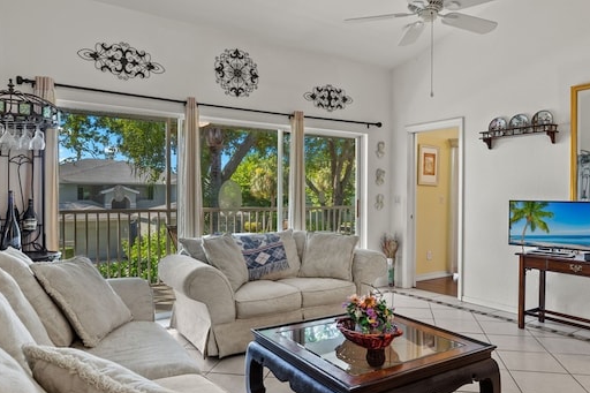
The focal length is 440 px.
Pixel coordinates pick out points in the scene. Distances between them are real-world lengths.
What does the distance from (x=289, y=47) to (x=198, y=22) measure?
107 cm

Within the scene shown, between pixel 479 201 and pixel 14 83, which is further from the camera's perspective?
pixel 479 201

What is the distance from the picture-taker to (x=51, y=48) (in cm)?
380

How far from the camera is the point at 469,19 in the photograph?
291 centimetres

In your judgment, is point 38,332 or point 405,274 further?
point 405,274

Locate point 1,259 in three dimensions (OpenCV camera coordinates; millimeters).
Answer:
(-1315, 286, 2080)

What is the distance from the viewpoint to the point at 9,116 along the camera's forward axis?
339 centimetres

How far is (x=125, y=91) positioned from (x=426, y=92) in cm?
341

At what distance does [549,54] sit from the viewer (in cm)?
412

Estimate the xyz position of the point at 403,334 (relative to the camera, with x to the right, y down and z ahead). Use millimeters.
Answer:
(635, 805, 2530)

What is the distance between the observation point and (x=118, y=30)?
406 cm

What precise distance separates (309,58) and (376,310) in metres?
3.73

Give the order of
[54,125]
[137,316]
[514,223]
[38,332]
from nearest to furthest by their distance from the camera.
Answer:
1. [38,332]
2. [137,316]
3. [54,125]
4. [514,223]

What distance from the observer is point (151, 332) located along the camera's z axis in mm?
2378

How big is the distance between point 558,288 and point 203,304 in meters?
3.30

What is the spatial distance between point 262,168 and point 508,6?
310 cm

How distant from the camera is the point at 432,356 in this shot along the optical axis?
2.12 metres

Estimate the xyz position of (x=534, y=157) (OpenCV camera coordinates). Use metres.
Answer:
(2.38, -0.39, 4.26)

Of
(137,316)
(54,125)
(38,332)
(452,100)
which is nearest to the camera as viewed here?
(38,332)

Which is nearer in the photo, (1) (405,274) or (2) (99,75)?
(2) (99,75)

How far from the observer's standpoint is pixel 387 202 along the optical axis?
5.90 metres

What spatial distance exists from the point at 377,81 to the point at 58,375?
5.36m

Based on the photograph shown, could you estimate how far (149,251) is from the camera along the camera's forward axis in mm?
4720
